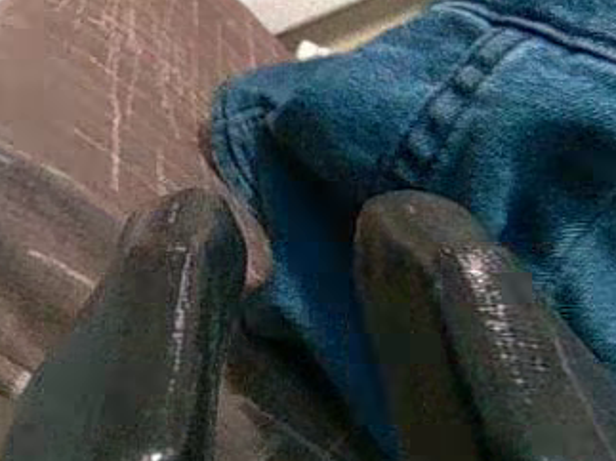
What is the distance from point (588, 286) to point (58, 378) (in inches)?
4.50

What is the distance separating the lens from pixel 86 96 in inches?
10.76

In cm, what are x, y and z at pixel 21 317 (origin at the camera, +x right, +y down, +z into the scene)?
(-7.2, 2.2, 19.1)

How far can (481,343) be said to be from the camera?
0.226ft

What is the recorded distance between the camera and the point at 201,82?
383 mm

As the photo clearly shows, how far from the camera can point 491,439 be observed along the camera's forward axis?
0.208 feet

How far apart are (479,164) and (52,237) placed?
10.5 cm

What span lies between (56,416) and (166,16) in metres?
0.366

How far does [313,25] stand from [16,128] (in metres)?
0.356

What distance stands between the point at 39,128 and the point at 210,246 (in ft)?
0.545

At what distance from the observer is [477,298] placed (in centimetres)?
7.3

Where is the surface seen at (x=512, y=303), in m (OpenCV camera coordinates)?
(0.018, 0.006, 0.073)

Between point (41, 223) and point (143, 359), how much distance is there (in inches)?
5.47

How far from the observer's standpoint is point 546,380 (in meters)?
0.066

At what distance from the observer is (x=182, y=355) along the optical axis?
66 millimetres

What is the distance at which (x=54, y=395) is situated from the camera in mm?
65

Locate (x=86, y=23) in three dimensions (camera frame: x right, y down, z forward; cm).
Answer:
(-9.6, -8.9, 32.5)

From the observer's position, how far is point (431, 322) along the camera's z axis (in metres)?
0.074
